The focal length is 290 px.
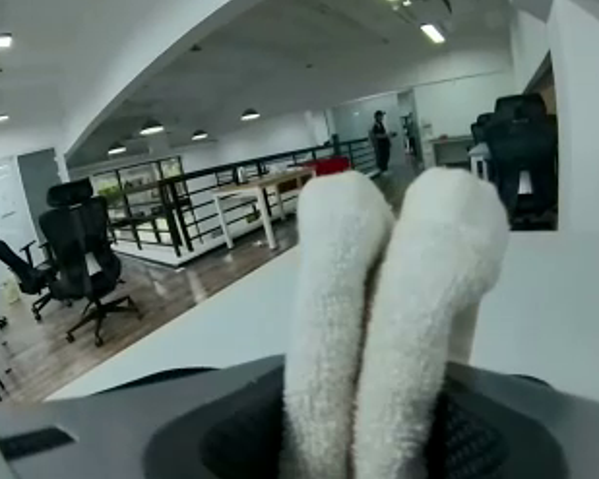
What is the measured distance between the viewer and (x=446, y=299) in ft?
0.211

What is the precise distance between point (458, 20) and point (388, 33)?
4.395 ft

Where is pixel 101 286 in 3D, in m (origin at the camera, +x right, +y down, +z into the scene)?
(-1.512, 0.366, 2.114)

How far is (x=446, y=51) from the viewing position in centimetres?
416.9

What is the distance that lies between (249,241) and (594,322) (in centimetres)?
371.9

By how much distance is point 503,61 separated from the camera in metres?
3.652

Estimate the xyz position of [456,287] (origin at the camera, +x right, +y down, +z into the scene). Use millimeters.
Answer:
(38, 13, 64)

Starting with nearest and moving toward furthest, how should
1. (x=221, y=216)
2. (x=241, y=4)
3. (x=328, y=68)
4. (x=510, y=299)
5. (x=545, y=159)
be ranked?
(x=510, y=299) < (x=545, y=159) < (x=241, y=4) < (x=221, y=216) < (x=328, y=68)

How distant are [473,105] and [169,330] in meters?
5.545

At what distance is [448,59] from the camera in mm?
4205

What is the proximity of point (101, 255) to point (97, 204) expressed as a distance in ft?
1.254

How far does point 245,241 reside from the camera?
3870 millimetres

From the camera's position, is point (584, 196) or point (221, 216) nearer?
point (584, 196)

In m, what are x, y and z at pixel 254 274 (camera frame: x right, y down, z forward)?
(-0.104, 0.081, 0.686)

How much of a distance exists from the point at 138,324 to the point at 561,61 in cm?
311.2

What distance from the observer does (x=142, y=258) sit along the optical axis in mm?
4117

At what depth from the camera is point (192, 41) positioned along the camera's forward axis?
7.290 feet

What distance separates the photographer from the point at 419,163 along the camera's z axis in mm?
4944

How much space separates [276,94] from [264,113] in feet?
1.479

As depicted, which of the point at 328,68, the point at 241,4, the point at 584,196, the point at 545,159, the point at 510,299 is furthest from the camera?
the point at 328,68

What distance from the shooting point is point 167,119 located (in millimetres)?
5403

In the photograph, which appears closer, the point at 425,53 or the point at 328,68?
the point at 425,53

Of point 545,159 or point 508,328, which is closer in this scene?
point 508,328
